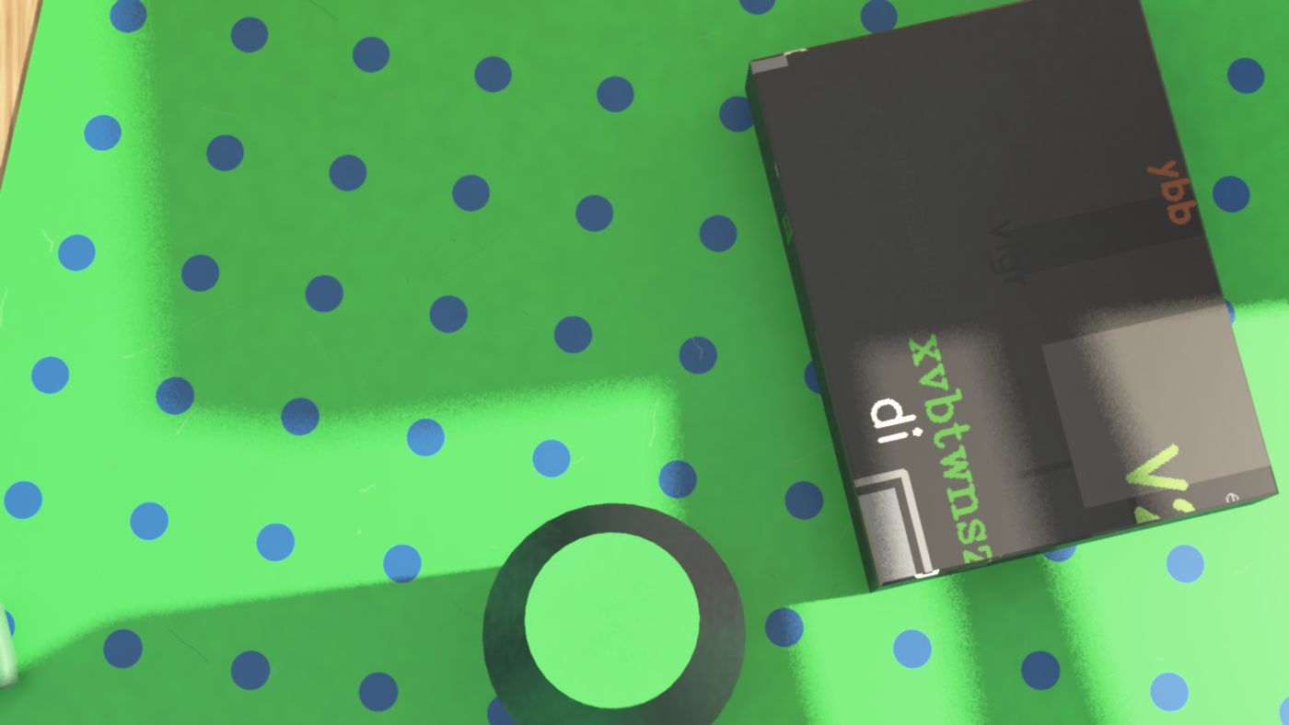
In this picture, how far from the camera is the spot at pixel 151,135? 55.7 cm.
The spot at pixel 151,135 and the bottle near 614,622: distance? 23.7 cm.
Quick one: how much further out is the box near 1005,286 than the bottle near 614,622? 14.7 cm.
